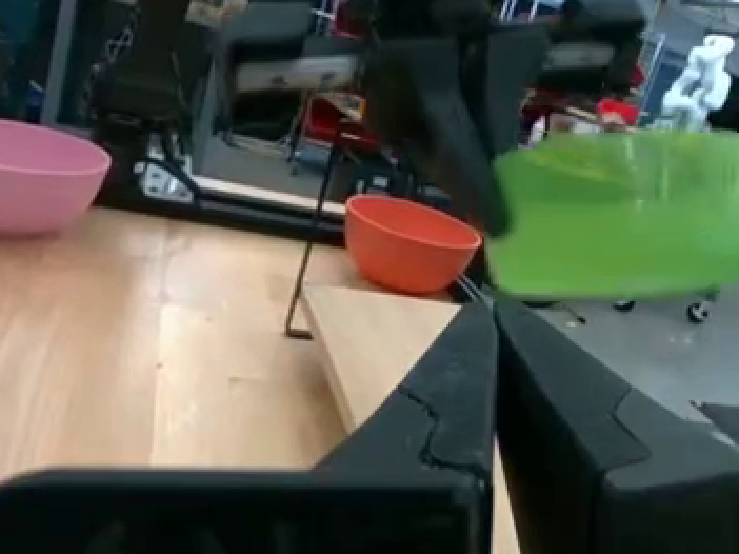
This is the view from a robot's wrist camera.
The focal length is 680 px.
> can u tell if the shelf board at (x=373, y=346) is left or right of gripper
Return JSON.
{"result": "left"}
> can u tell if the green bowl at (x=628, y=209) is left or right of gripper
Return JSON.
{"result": "right"}
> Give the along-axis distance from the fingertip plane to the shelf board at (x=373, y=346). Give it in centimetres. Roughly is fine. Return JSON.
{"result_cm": 31}
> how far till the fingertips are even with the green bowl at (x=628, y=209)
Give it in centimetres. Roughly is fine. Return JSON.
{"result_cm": 9}
